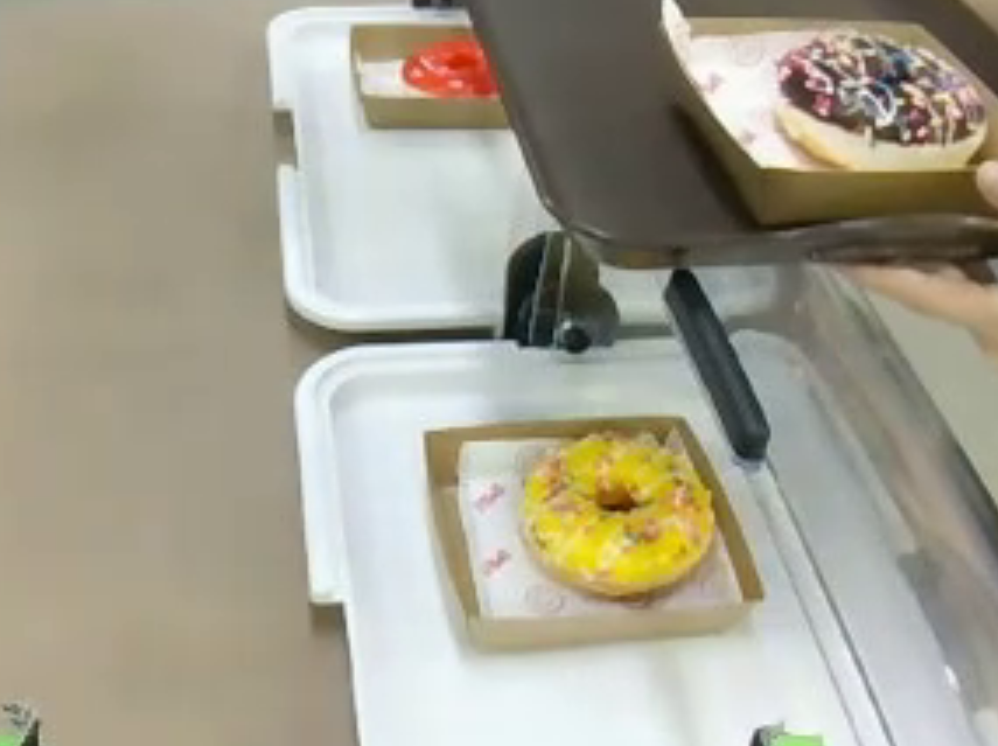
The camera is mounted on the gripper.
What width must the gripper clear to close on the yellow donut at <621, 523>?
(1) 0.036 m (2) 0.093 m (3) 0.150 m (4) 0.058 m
2

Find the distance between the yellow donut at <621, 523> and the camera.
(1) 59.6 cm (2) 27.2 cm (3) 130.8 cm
1

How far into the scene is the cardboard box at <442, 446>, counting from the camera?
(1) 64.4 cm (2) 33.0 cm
1

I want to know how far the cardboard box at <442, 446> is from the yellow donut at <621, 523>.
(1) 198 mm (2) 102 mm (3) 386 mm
2

